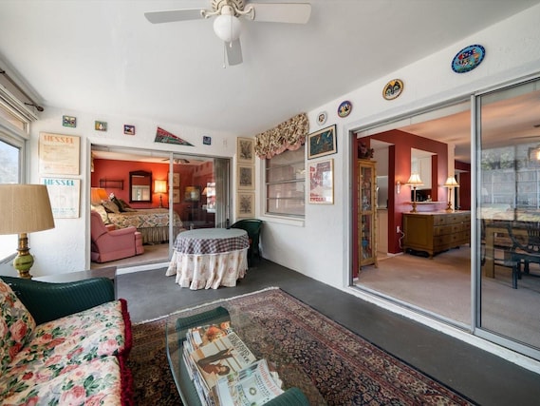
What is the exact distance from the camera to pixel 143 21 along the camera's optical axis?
164 cm

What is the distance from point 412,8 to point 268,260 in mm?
3897

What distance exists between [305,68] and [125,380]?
2782 millimetres

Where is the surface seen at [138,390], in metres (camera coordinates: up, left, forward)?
(-1.18, 0.84, 1.35)

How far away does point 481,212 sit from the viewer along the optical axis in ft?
6.50

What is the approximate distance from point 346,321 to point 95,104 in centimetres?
418

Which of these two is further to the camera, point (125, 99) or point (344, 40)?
point (125, 99)

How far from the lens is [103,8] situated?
4.92 ft

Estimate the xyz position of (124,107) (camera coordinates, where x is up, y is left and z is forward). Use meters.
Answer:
(1.40, 2.16, 3.14)

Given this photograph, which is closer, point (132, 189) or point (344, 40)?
point (344, 40)

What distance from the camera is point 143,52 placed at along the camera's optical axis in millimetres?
1977

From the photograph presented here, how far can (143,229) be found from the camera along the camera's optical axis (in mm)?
5172

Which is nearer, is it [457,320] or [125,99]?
[457,320]

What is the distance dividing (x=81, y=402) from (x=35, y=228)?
1.18 metres

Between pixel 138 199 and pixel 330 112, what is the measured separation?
6.47 meters

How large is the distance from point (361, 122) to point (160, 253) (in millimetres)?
4406

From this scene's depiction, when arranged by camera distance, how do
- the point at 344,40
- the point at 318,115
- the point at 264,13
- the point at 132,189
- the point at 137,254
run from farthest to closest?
the point at 132,189, the point at 137,254, the point at 318,115, the point at 344,40, the point at 264,13

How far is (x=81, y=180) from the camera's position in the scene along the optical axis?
3153 mm

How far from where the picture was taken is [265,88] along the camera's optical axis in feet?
8.91

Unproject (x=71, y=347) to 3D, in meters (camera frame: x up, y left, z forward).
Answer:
(-0.80, 1.11, 1.16)

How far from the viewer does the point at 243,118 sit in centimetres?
366

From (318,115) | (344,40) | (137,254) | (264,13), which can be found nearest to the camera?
(264,13)

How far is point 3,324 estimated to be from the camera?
1.08 metres
